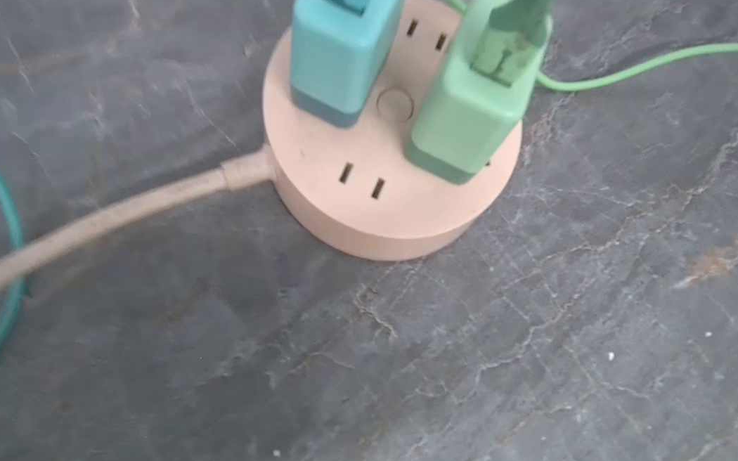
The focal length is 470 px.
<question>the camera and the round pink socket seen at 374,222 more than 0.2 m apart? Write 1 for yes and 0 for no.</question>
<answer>0</answer>
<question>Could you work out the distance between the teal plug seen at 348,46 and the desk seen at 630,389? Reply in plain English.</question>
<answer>Straight line: 0.166 m.</answer>
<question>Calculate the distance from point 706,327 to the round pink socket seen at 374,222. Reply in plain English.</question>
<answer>They're about 0.153 m apart.</answer>
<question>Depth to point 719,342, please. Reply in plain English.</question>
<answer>Estimated at 0.206 m.</answer>
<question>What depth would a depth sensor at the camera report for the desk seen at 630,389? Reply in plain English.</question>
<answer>Around 0.193 m.</answer>
